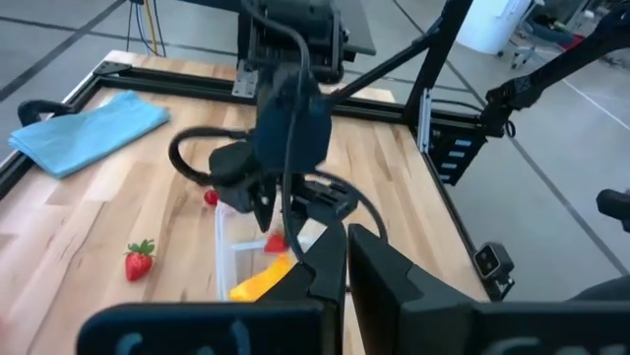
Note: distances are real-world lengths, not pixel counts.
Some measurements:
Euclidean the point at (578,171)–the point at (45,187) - 2948 mm
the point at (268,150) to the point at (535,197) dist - 2266 mm
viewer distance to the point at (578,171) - 2303 mm
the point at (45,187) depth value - 455 mm
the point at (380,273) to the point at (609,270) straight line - 2256 mm
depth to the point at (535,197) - 2015 mm
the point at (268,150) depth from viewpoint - 256 mm
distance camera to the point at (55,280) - 361 mm
